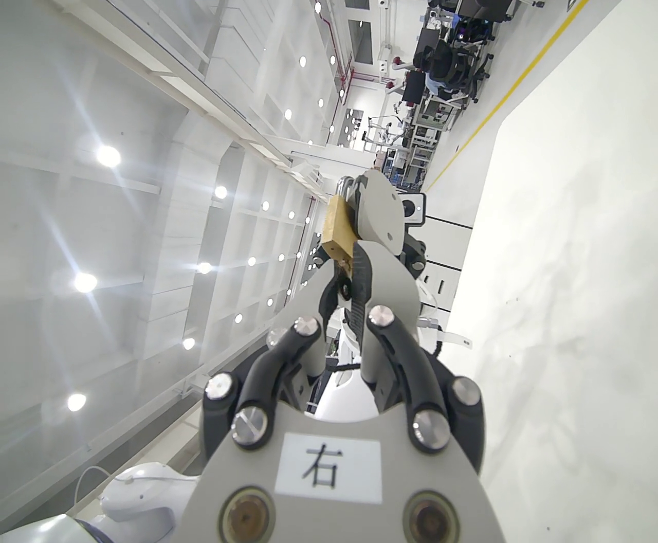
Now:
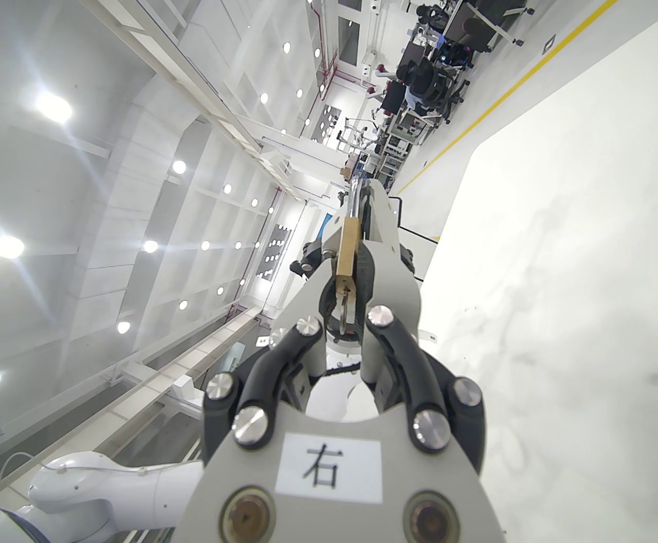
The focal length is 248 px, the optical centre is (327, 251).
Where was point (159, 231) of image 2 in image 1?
[211, 253]
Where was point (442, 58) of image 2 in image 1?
[459, 37]
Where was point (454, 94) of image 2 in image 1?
[478, 71]
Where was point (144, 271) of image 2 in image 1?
[201, 291]
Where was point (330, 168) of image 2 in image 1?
[359, 170]
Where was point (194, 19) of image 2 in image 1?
[214, 53]
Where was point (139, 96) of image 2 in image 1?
[177, 134]
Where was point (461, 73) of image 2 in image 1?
[483, 48]
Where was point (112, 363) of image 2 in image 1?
[181, 378]
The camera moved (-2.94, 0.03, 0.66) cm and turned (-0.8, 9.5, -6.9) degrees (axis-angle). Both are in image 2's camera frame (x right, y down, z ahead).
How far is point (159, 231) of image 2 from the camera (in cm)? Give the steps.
Match in image 1: (211, 253)
Lens distortion: small
Corrected for the turn = (211, 253) rotated by (0.8, -9.5, 6.9) degrees = (157, 232)
Shift in x = 157 − 159 = -2 px, too small to triangulate
Depth ≈ 459.5 cm
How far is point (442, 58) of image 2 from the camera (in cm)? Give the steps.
Match in image 1: (459, 37)
Lens distortion: too large to triangulate
Depth ≈ 429.0 cm
